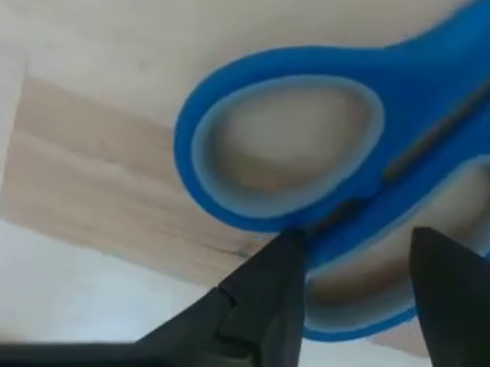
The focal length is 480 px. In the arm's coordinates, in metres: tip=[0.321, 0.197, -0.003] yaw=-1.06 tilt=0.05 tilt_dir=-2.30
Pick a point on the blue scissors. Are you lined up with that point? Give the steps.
Blue scissors: pixel (387, 176)
Spot straight below the gripper: (360, 245)
Gap right in the image ≈ 0.005 m
Gap up in the image ≈ 0.017 m
Image right, in the arm's axes = (cos(yaw), sin(yaw)) = (cos(-1.06), sin(-1.06)) = (0.489, -0.872)
Image up, in the arm's axes = (-sin(yaw), cos(yaw)) = (0.872, 0.489)
Move = gap right * image right + gap up * image up = 0.005 * (0.489, -0.872) + 0.017 * (0.872, 0.489) = (0.017, 0.004) m
Goal = tip + move = (0.321, 0.197) + (0.017, 0.004) = (0.338, 0.201) m
Length of the move = sqrt(0.017^2 + 0.004^2) = 0.017 m
Lined up (within 0.02 m)? 0.017 < 0.02, so yes
